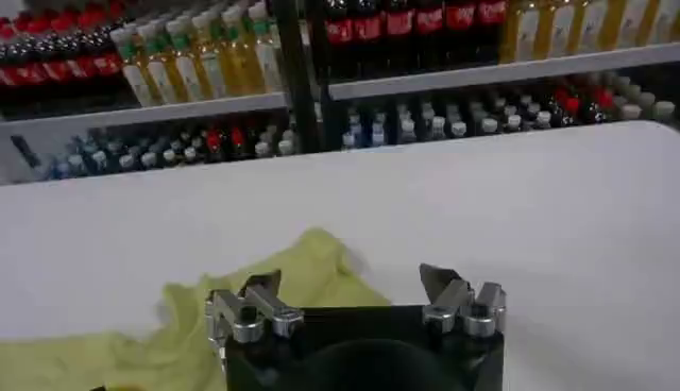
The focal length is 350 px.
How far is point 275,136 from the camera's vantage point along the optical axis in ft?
3.516

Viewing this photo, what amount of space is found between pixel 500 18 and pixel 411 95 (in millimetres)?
325

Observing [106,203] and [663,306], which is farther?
[106,203]

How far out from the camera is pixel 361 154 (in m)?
0.429

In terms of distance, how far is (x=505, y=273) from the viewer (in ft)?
0.856

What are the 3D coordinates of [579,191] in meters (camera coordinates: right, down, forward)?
(0.220, -0.010, 0.327)

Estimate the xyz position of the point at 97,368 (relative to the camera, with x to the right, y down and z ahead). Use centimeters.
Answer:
(-16.9, 11.3, 23.8)

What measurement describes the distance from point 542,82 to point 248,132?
0.878m

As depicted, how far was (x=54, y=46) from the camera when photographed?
891 mm

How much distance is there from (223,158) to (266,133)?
14.7cm

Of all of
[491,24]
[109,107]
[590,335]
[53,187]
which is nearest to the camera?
[590,335]

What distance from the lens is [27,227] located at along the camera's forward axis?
392 millimetres

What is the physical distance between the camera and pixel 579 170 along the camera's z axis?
1.154 ft

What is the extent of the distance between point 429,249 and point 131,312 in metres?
0.243

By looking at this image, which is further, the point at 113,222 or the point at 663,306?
the point at 113,222

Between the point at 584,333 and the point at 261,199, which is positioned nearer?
the point at 584,333

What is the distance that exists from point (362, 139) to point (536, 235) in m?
0.757

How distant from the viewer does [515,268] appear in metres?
0.263

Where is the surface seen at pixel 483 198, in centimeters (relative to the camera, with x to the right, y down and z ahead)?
(13.4, -0.4, 33.7)

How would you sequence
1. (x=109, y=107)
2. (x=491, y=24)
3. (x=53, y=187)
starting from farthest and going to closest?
(x=109, y=107) → (x=491, y=24) → (x=53, y=187)

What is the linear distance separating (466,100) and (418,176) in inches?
31.30

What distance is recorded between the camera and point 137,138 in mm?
1161

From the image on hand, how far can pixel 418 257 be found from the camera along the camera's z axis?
28.5 cm
